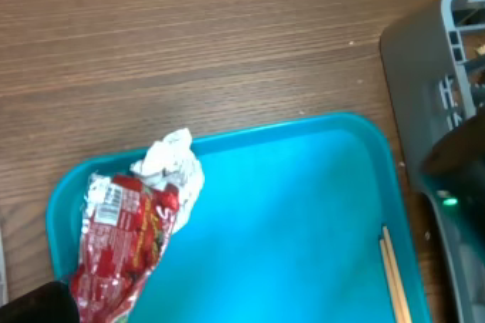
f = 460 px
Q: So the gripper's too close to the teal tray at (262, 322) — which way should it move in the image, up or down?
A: Up.
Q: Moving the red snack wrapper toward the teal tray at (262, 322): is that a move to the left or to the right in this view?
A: Right.
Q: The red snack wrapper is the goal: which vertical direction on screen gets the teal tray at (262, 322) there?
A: Up.
